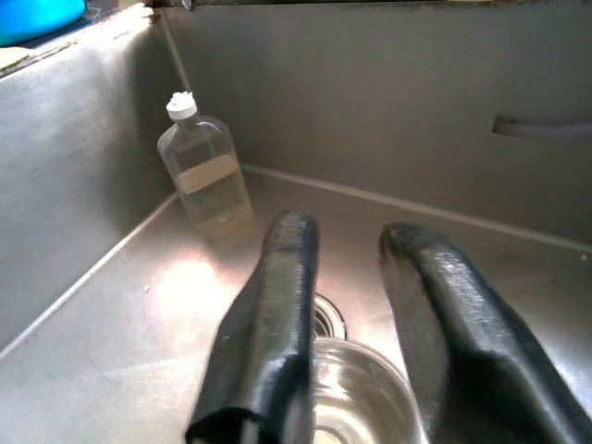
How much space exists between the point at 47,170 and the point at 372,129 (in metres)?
0.342

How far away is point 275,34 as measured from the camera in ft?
1.277

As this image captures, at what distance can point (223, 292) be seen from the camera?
419 mm

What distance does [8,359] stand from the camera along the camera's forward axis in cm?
38.6

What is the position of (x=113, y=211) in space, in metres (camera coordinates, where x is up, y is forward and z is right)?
(0.003, 0.455, -0.223)

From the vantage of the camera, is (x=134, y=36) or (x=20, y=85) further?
(x=134, y=36)

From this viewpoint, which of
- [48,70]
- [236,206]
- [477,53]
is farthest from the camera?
[236,206]

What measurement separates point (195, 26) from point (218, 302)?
1.041 ft

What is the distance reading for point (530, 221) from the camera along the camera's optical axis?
37.9cm

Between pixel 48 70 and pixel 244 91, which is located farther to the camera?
pixel 244 91

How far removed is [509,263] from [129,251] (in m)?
0.437

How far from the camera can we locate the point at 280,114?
1.515 ft

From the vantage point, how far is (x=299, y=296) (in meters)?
0.062

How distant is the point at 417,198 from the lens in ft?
1.436

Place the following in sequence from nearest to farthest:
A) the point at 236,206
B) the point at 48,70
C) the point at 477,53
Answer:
the point at 477,53 < the point at 48,70 < the point at 236,206

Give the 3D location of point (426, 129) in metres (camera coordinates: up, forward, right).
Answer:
(0.085, 0.372, 0.131)

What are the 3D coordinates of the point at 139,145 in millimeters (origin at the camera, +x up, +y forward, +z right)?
(85, 462, -194)

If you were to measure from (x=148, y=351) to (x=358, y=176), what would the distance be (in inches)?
12.05

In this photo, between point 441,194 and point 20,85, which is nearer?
point 20,85

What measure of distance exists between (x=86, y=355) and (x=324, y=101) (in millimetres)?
367

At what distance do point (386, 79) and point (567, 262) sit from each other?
9.88 inches

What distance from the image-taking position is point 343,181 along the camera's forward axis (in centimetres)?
48.3

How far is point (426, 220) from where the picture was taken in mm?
432
